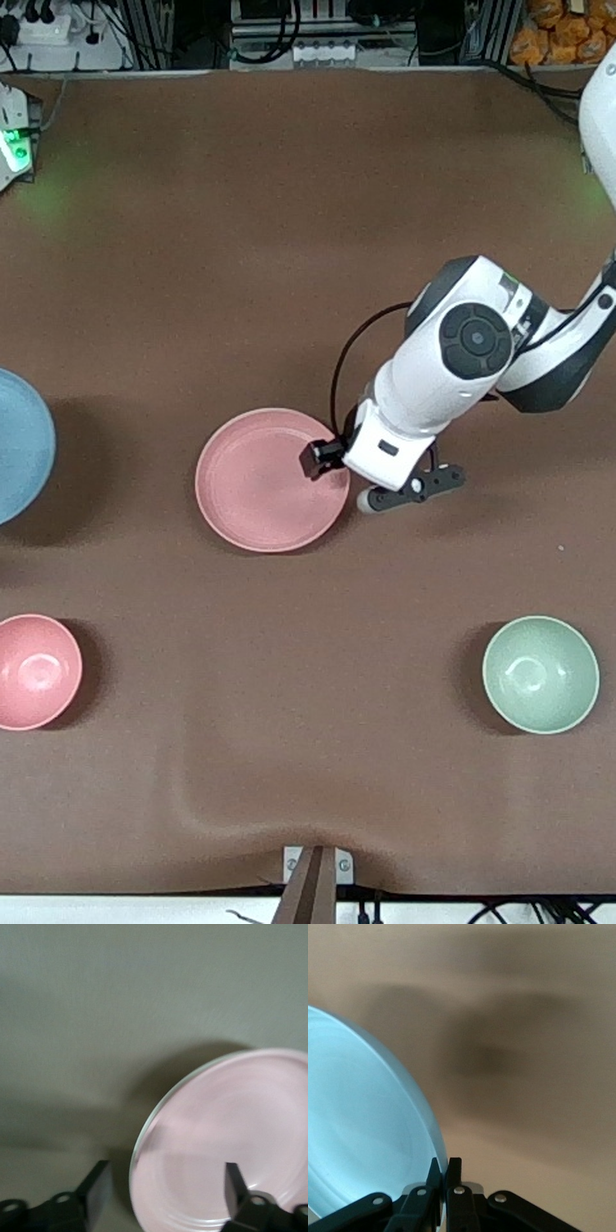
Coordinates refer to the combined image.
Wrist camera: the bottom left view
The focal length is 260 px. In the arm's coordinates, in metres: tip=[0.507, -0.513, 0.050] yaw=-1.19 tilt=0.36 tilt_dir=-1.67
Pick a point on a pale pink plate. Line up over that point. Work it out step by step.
Pale pink plate: pixel (247, 1128)
Going straight down, the gripper lands at: (156, 1155)
Gap right in the picture ≈ 0.082 m
Gap up in the picture ≈ 0.008 m
Picture right, in the arm's axes = (cos(yaw), sin(yaw)) = (cos(-1.19), sin(-1.19)) = (0.372, -0.928)
Picture up, in the arm's axes = (-sin(yaw), cos(yaw)) = (0.928, 0.372)
Move = gap right × picture right + gap up × picture up = 0.082 × (0.372, -0.928) + 0.008 × (0.928, 0.372) = (0.038, -0.073) m
Target = tip + move = (0.507, -0.513) + (0.038, -0.073) = (0.545, -0.586) m
Length of the move = √(0.038² + (-0.073)²) = 0.082 m
Lined up before moving (within 0.02 m)? 0.082 ≥ 0.02, so no
